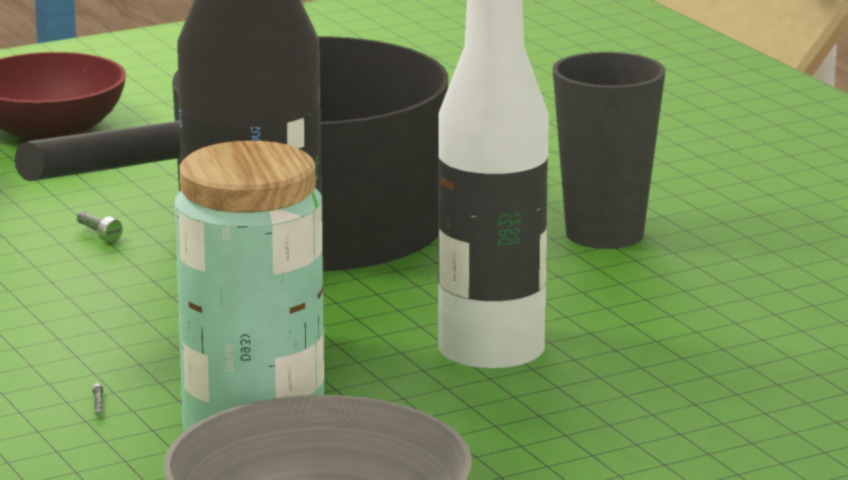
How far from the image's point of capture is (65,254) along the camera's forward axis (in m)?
1.733

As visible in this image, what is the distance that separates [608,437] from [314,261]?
18.5cm

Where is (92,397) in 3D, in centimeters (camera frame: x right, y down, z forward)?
(-18.0, 8.5, 154.1)

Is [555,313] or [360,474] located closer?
[360,474]

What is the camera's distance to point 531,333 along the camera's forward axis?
1.580 meters

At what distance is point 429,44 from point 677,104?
22.1cm

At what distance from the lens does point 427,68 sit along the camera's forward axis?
5.859 ft

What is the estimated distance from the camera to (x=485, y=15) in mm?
1518

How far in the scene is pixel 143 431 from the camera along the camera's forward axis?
1.502m

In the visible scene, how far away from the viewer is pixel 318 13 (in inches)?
86.24

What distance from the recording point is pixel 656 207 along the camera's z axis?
180.6 centimetres

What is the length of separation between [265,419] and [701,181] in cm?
49.7

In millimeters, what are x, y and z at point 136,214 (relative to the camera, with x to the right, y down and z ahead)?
(-181, -16, 1795)

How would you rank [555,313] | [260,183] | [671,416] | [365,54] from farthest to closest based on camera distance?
[365,54]
[555,313]
[671,416]
[260,183]

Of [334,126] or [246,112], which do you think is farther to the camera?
[334,126]

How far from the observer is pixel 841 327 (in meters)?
1.629

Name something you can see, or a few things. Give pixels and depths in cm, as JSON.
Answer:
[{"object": "bolt", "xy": [103, 227], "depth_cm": 174.2}]

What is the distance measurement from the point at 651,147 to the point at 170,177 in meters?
0.331
